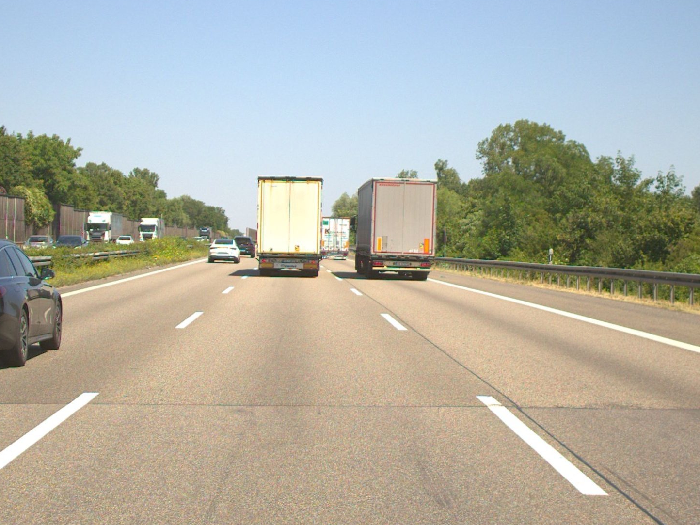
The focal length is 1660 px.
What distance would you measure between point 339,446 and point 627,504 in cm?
284

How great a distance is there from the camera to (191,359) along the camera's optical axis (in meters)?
20.2

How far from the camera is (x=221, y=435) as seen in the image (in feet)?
41.6

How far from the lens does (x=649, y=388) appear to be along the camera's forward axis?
55.7ft

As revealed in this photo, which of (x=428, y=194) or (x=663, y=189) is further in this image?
(x=663, y=189)

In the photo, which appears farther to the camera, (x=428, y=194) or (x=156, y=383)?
(x=428, y=194)

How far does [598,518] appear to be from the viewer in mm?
9233

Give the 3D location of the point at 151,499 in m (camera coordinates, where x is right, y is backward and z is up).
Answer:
(-1.15, -9.59, -1.36)

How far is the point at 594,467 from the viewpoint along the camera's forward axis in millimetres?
11246

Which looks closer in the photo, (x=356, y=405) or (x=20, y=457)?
(x=20, y=457)

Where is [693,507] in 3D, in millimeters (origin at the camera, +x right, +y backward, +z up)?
(1981, -9632, -1401)

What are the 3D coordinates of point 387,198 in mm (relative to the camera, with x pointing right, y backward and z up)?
(1440, -64284, 2456)

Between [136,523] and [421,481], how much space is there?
230cm

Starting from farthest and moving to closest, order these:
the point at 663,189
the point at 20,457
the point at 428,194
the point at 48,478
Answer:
the point at 663,189
the point at 428,194
the point at 20,457
the point at 48,478

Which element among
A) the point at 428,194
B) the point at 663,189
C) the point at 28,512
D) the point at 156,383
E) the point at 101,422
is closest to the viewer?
the point at 28,512

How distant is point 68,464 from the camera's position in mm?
10848

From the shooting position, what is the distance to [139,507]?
931 cm

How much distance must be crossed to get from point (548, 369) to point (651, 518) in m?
9.97

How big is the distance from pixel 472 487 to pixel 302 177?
54998mm

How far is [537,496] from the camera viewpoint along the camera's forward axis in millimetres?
9950

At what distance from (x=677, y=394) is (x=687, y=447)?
3979mm

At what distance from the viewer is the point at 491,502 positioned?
9.61 m

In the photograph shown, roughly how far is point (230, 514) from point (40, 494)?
125 centimetres
